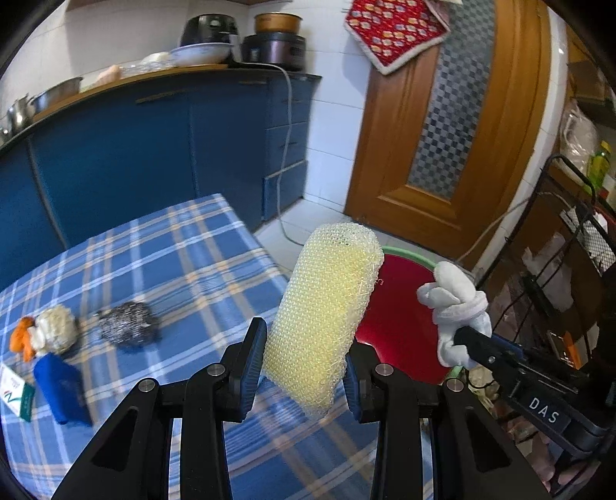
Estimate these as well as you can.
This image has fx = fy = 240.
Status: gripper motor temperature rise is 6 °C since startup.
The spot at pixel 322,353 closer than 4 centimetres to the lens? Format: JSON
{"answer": false}
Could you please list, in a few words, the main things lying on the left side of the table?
Orange-and-cream scrubber, steel scourer, blue object, small teal-and-white pack
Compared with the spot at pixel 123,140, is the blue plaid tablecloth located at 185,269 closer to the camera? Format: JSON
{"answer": true}
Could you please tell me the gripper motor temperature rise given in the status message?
6 °C
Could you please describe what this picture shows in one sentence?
A black gripper holds a pale yellow, mesh-textured sponge over a table with a blue plaid cloth, in a kitchen with blue cabinets and a wooden door.
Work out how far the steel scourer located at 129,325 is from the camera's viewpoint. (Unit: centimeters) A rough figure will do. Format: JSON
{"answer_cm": 16}
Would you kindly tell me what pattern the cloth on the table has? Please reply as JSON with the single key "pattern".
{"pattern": "plaid"}
